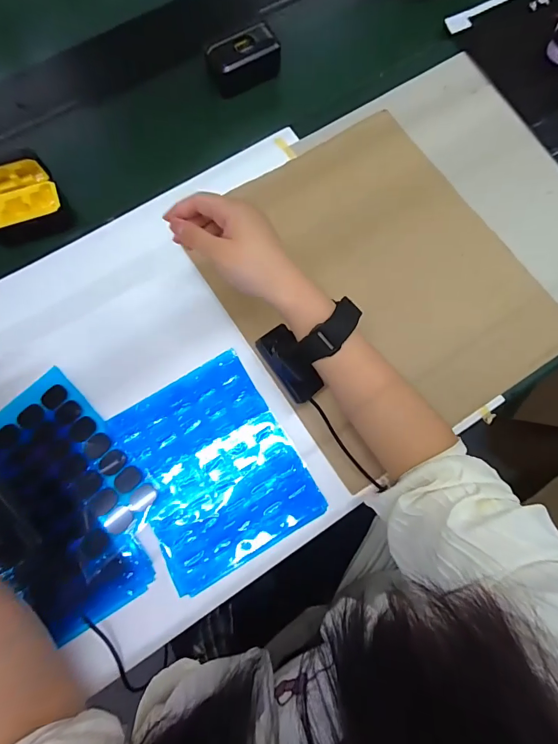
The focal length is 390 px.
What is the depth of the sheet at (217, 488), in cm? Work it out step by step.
Edge pixels: (155, 392), (254, 558)
Physical size ≈ 18.8 cm
Size in the image = √((254 − 155)² + (558 − 392)²) = 193 px
Depth = focal length × physical size ÷ size in the image = 390 × 18.8 ÷ 193 = 38.0 cm
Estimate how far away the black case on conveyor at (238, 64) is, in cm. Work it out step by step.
Edge pixels: (210, 76), (280, 44)
Physical size ≈ 9.3 cm
Size in the image = √((280 − 210)² + (76 − 44)²) = 77 px
Depth = focal length × physical size ÷ size in the image = 390 × 9.3 ÷ 77 = 47.1 cm
